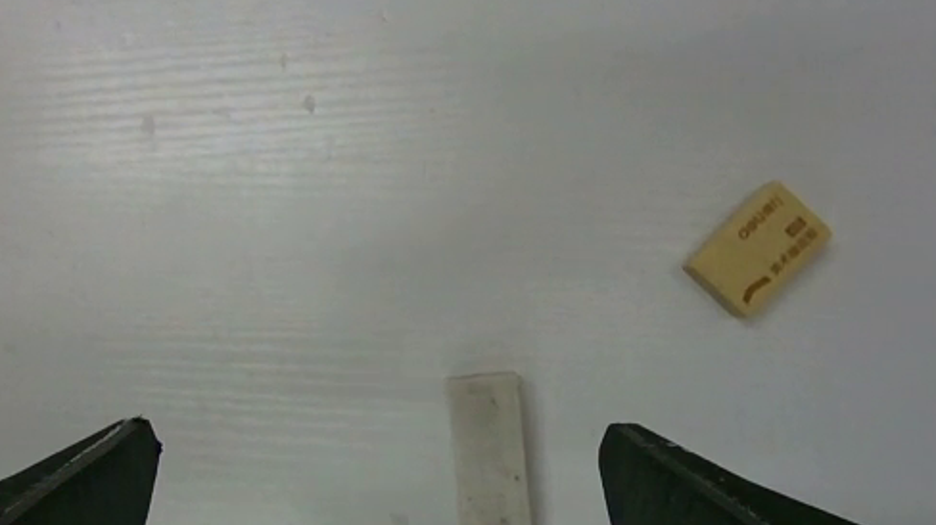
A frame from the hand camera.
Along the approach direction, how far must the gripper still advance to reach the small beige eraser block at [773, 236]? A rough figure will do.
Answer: approximately 3in
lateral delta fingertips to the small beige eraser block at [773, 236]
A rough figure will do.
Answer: 4in right
